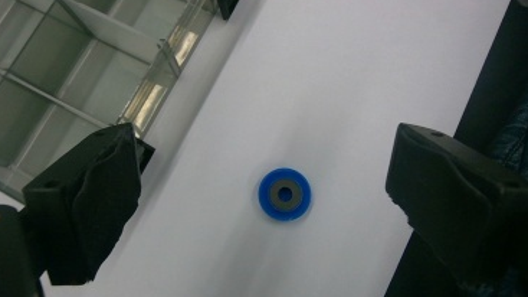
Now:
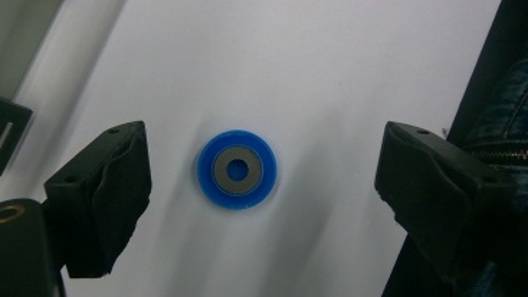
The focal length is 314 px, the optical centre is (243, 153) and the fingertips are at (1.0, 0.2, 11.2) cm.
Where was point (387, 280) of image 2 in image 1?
[389, 284]
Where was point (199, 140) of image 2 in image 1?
[258, 174]
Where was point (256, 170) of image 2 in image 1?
[297, 194]
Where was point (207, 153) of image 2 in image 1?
[265, 183]
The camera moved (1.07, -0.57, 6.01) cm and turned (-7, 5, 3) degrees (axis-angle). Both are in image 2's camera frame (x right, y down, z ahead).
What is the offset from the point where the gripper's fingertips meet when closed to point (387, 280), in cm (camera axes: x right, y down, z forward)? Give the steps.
In image 1: (389, 284)
Lens distortion: small
Without the rotation = (389, 284) rotated by (7, -5, -3) degrees = (357, 231)
Shift in y = 231 - 280 = -49 px
Pixels from centre = 231 - 153 = 78 px
Depth = (focal length * move down - pixels from centre * move ahead) / shift = (314 * (-0.57) - 78 * 6.01) / (-49) = (-178.98 - 468.78) / (-49) = -647.76 / (-49) = 13.2 cm
Right of the camera = (x - centre x) * depth / focal length = (387 - 243) * 13.2 / 314 = 6.1 cm
Down from the camera = (y - centre y) * depth / focal length = (280 - 153) * 13.2 / 314 = 5.3 cm
Offset = (right, down, depth) - fingertips = (6.1, 5.3, 13.2) - (1.0, 0.2, 11.2) = (5.1, 5.1, 2.0) cm
Would the fingertips close on that exact spot? no
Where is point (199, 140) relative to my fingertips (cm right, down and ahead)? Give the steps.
In image 1: (258, 174)
Lens distortion: small
Without the rotation = (258, 174) rotated by (7, -5, -3) degrees = (231, 135)
Shift in x = 231 - 199 = 32 px
Pixels from centre = 231 - 243 = -12 px
Depth = (focal length * move right - pixels from centre * move ahead) / shift = (314 * 1.07 - (-12) * 6.01) / 32 = (335.98 - (-72.12)) / 32 = 408.1 / 32 = 12.8 cm
Right of the camera = (x - centre x) * depth / focal length = (199 - 243) * 12.8 / 314 = -1.8 cm
Down from the camera = (y - centre y) * depth / focal length = (140 - 153) * 12.8 / 314 = -0.5 cm
Offset = (right, down, depth) - fingertips = (-1.8, -0.5, 12.8) - (1.0, 0.2, 11.2) = (-2.8, -0.7, 1.6) cm
Would the fingertips close on that exact spot? no
